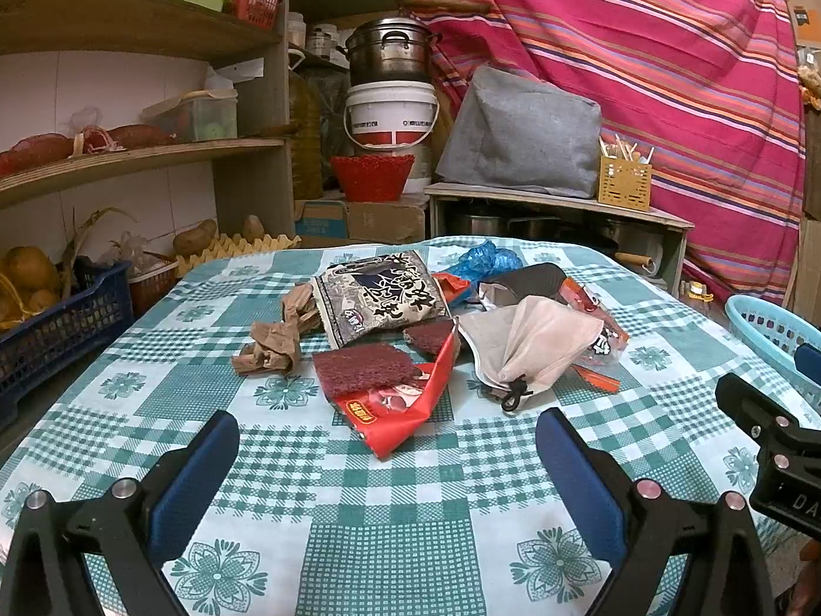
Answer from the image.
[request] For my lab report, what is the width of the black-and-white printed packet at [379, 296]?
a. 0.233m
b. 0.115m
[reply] b. 0.115m
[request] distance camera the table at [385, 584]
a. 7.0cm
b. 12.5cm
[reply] b. 12.5cm
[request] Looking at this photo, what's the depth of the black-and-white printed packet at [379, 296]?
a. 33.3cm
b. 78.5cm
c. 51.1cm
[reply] a. 33.3cm
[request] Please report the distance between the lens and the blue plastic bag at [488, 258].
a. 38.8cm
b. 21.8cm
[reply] a. 38.8cm
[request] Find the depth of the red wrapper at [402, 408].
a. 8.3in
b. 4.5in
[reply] a. 8.3in
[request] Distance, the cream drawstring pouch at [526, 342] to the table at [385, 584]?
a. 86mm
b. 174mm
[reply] b. 174mm
